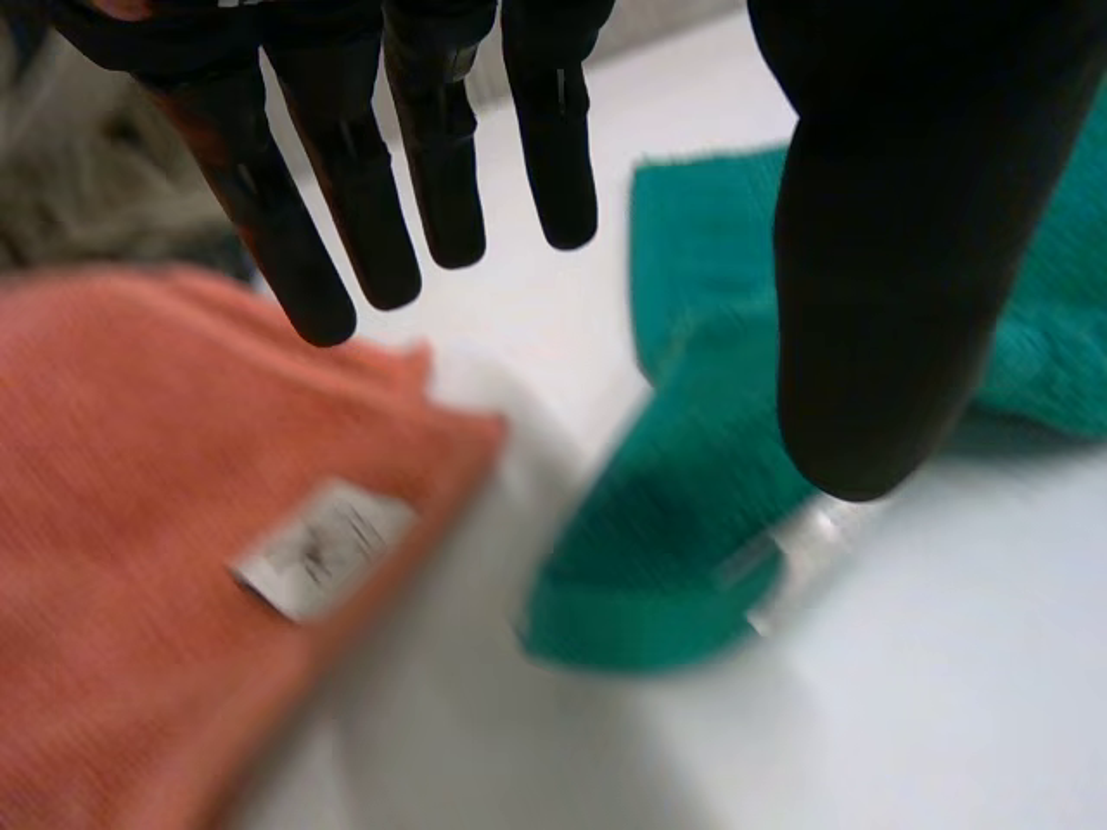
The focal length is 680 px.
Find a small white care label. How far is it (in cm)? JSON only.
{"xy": [313, 562], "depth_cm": 20.1}
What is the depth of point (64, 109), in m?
0.332
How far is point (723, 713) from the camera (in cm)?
15.3
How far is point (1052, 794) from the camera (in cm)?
12.9
